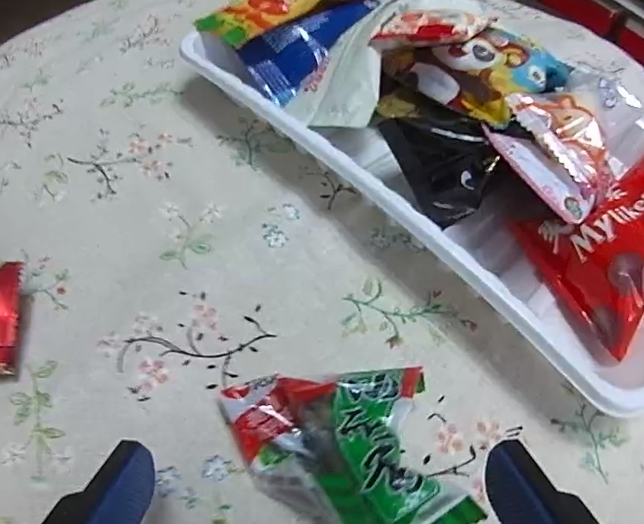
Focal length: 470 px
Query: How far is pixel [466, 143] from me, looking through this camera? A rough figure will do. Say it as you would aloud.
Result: Eighteen centimetres.
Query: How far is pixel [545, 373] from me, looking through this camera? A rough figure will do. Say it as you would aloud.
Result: Sixteen centimetres.
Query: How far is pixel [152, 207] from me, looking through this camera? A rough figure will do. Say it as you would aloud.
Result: Nineteen centimetres.
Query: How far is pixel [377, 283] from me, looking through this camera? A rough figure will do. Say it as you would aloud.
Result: Eighteen centimetres.
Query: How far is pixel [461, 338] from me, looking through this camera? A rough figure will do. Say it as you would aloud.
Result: Sixteen centimetres.
